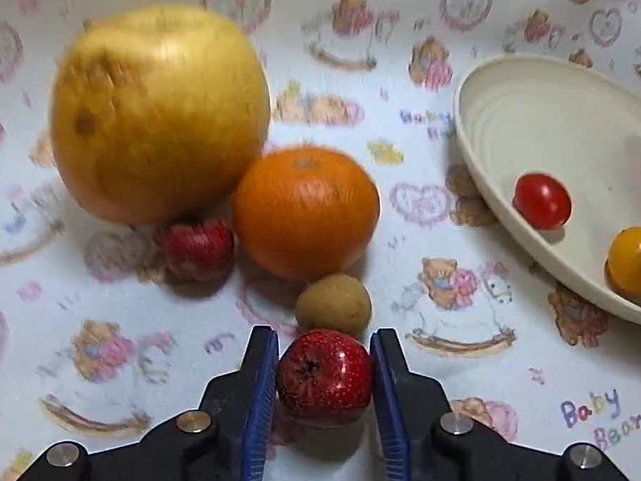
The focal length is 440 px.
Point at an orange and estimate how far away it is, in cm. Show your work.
Location: (307, 207)
Edge pixels: (233, 213), (379, 213)
Apparent span = 379 - 233 = 146 px
Real span ≈ 4.9 cm
Depth = focal length · real span / apparent span = 440 · 4.9 / 146 = 14.8 cm
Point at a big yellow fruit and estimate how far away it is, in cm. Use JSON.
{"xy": [161, 95], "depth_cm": 12.2}
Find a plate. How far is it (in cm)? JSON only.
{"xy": [527, 114], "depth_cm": 23.0}
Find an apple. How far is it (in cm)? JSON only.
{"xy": [322, 380], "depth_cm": 10.2}
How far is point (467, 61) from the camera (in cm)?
25.0
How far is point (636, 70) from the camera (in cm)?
26.3
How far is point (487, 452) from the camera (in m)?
0.07
